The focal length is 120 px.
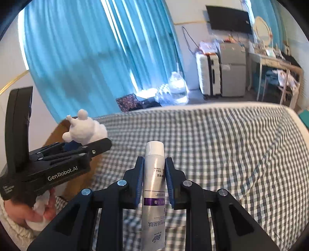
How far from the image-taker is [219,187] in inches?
8.92

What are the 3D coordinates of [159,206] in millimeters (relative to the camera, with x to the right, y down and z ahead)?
(4, 64, 85)

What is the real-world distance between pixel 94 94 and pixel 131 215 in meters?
1.212

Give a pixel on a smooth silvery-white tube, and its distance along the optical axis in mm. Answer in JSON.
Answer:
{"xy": [154, 185], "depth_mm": 94}

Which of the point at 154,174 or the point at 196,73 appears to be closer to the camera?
the point at 154,174

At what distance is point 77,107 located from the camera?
3.066 feet

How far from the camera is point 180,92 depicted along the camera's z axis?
1458 millimetres

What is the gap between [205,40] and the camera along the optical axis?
1277 mm

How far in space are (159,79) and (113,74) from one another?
2.693 ft

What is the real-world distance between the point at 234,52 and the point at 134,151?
1.619m

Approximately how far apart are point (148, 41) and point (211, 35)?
0.989 m

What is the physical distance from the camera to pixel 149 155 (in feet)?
0.362

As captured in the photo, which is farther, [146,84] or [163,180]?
[146,84]

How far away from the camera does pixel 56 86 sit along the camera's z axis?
0.700 m

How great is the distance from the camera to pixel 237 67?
1109 millimetres

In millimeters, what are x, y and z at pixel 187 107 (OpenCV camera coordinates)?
(135, -88, 457)

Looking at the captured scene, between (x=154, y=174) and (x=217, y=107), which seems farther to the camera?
(x=217, y=107)

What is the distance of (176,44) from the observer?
145.4 centimetres
